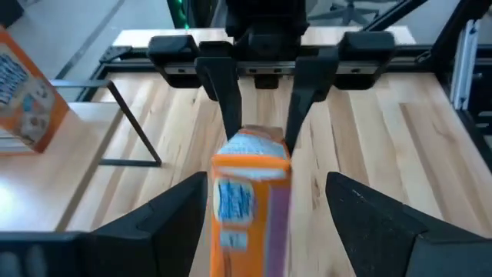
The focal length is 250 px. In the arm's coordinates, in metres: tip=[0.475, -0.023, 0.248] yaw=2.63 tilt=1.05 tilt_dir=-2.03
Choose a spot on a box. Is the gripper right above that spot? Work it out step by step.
Box: at (251, 173)
Going straight down, the gripper lands at: (270, 189)
Offset right in the image ≈ -0.009 m
Offset up in the image ≈ 0.005 m
Image right, in the arm's axes = (cos(yaw), sin(yaw)) = (cos(2.63), sin(2.63)) = (-0.872, 0.490)
Image up, in the arm's axes = (-sin(yaw), cos(yaw)) = (-0.490, -0.872)
Move = offset right × image right + offset up × image up = -0.009 × (-0.872, 0.490) + 0.005 × (-0.490, -0.872) = (0.005, -0.009) m
Goal = tip + move = (0.475, -0.023) + (0.005, -0.009) = (0.480, -0.032) m
Distance to move = √(0.005² + (-0.009)²) = 0.010 m
Lined up (within 0.02 m)? 0.010 < 0.02, so yes
